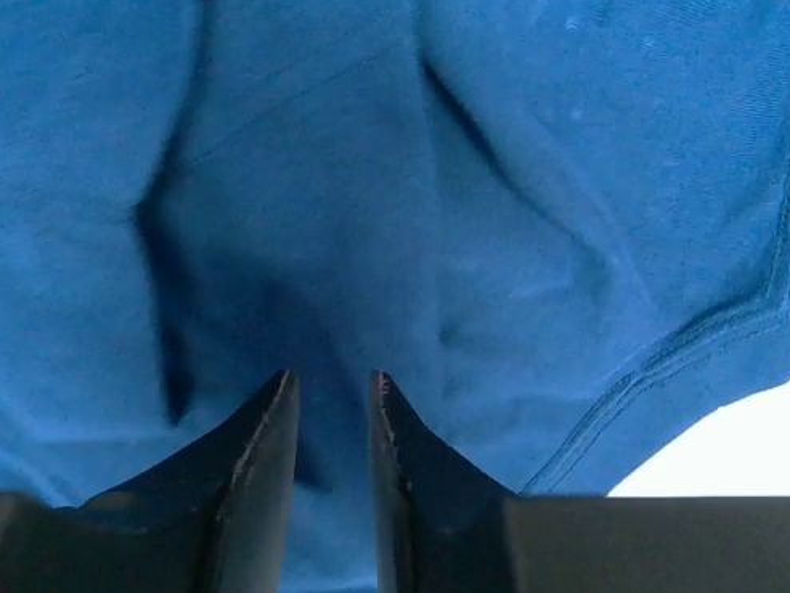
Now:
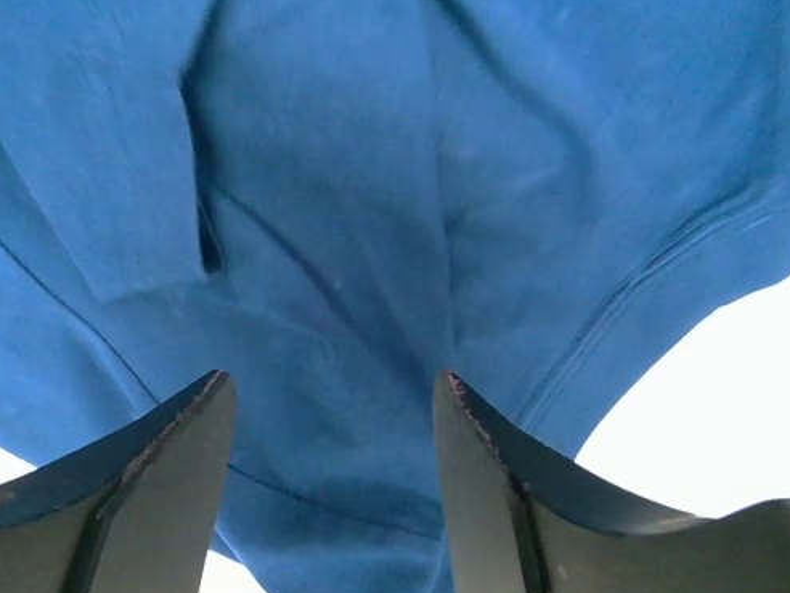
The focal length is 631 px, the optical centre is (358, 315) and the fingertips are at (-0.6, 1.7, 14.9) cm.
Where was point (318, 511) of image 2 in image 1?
out of view
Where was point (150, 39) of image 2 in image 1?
[92, 166]
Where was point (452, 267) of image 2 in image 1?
[446, 378]
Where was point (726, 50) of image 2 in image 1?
[746, 155]
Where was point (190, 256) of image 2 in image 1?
[153, 404]
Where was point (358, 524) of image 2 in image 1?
out of view
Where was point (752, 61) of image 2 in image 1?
[771, 167]
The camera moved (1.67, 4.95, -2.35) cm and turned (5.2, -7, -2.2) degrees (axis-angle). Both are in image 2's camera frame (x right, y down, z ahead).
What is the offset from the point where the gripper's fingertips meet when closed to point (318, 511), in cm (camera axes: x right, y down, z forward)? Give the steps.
Same point in image 1: out of view, so can't triangulate
Depth ≈ 21.5 cm
Right of the camera = (x - centre x) * depth / focal length = (318 - 358) * 21.5 / 631 = -1.4 cm
Down from the camera = (y - centre y) * depth / focal length = (511 - 315) * 21.5 / 631 = 6.7 cm
Offset = (right, down, depth) - fingertips = (-1.4, 6.7, 21.5) - (-0.6, 1.7, 14.9) = (-0.8, 5.0, 6.6) cm
Is that point where the fingertips would close? no
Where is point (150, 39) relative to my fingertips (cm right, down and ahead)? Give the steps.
Same point in image 1: (92, 166)
Lens distortion: small
Without the rotation = (92, 166) rotated by (-5.2, 7, 2.2) degrees = (187, 222)
Disparity in y = 222 - 39 = 183 px
Pixels from centre = 222 - 315 = -93 px
Depth = (focal length * move down - pixels from centre * move ahead) / disparity = (631 * 4.95 - (-93) * (-2.35)) / 183 = (3123.45 - 218.55) / 183 = 2904.9 / 183 = 15.9 cm
Right of the camera = (x - centre x) * depth / focal length = (150 - 358) * 15.9 / 631 = -5.2 cm
Down from the camera = (y - centre y) * depth / focal length = (39 - 315) * 15.9 / 631 = -7.0 cm
Offset = (right, down, depth) - fingertips = (-5.2, -7.0, 15.9) - (-0.6, 1.7, 14.9) = (-4.6, -8.7, 1.0) cm
Is that point where the fingertips would close? no
